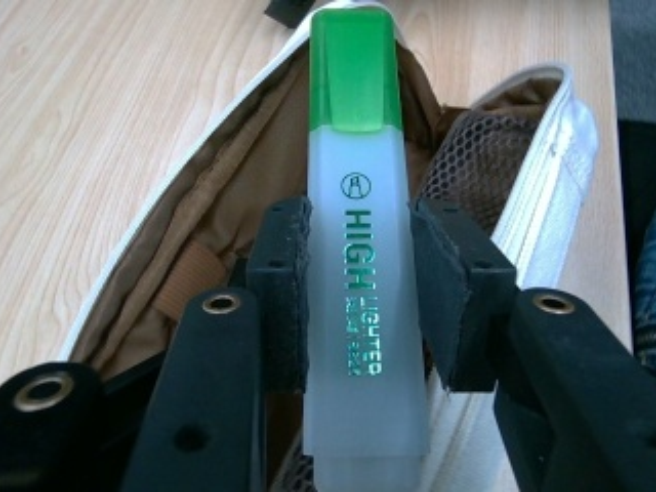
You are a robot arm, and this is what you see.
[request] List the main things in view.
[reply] Highlighter, black gripper, open pencil case, wooden table
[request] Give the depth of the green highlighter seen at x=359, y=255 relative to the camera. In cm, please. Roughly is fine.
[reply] 11
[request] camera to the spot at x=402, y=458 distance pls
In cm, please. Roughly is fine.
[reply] 9
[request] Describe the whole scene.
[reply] A black gripper is holding a pale highlighter with a green cap between its two fingers. Behind it is an open white zippered case with a brown lining and a mesh pocket, resting on a light wooden table.
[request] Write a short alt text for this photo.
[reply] A robot gripper holds a highlighter with a green cap over an open pencil case on a wooden table.
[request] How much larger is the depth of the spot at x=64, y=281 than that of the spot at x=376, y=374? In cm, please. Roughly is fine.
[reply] 15
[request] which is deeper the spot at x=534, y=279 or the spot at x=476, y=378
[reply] spot at x=534, y=279
